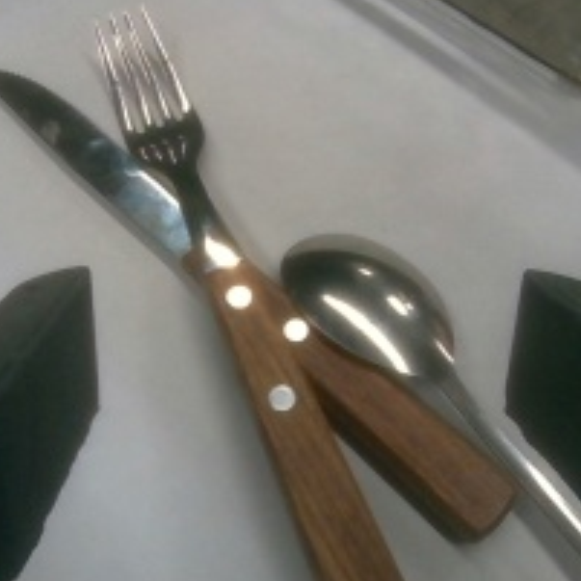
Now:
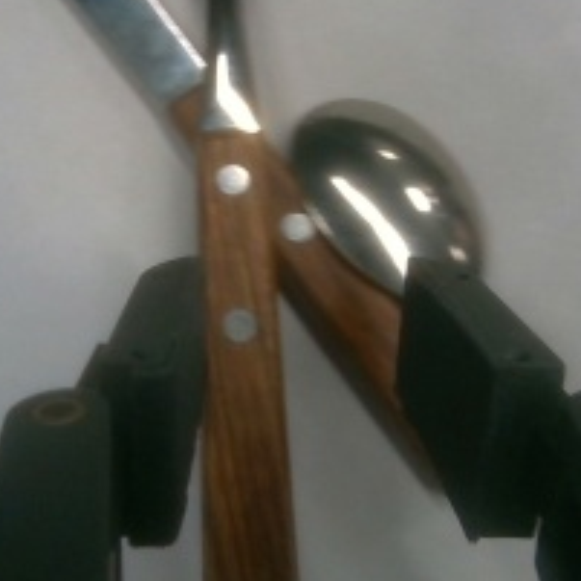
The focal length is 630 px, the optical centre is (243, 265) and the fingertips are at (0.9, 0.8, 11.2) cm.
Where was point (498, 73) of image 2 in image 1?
[434, 201]
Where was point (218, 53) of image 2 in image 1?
[198, 219]
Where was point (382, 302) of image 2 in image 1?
[382, 381]
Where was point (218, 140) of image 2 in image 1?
[219, 273]
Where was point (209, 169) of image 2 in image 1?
[219, 294]
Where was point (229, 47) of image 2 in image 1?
[205, 215]
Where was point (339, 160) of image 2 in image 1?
[324, 282]
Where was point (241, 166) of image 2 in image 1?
[242, 285]
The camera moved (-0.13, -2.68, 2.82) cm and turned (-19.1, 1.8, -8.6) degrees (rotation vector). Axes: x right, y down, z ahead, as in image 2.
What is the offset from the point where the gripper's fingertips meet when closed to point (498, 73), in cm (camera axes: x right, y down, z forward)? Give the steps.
Same point in image 1: (434, 201)
Lens distortion: small
With the camera's turn undone = (434, 201) rotated by (19.1, -1.8, 8.6) degrees = (453, 7)
Shift in y = 7 - 73 = -66 px
Pixels from centre = 7 - 265 = -258 px
Depth = (focal length * move down - pixels from centre * move ahead) / shift = (630 * (-2.68) - (-258) * 2.82) / (-66) = (-1688.4 - (-727.56)) / (-66) = -960.84 / (-66) = 14.6 cm
Right of the camera = (x - centre x) * depth / focal length = (498 - 243) * 14.6 / 630 = 5.9 cm
Down from the camera = (y - centre y) * depth / focal length = (73 - 265) * 14.6 / 630 = -4.4 cm
From the fingertips = (right, down, depth) - fingertips = (5.9, -4.4, 14.6) - (0.9, 0.8, 11.2) = (5.0, -5.2, 3.4) cm
Between the fingers? no
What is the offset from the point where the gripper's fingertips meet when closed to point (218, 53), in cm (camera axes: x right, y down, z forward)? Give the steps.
Same point in image 1: (198, 219)
Lens distortion: small
With the camera's turn undone = (198, 219) rotated by (19.1, -1.8, 8.6) degrees = (198, -14)
Shift in y = -14 - 53 = -67 px
Pixels from centre = -14 - 265 = -279 px
Depth = (focal length * move down - pixels from centre * move ahead) / shift = (630 * (-2.68) - (-279) * 2.82) / (-67) = (-1688.4 - (-786.78)) / (-67) = -901.62 / (-67) = 13.5 cm
Right of the camera = (x - centre x) * depth / focal length = (218 - 243) * 13.5 / 630 = -0.5 cm
Down from the camera = (y - centre y) * depth / focal length = (53 - 265) * 13.5 / 630 = -4.5 cm
From the fingertips = (right, down, depth) - fingertips = (-0.5, -4.5, 13.5) - (0.9, 0.8, 11.2) = (-1.4, -5.3, 2.3) cm
Between the fingers? no
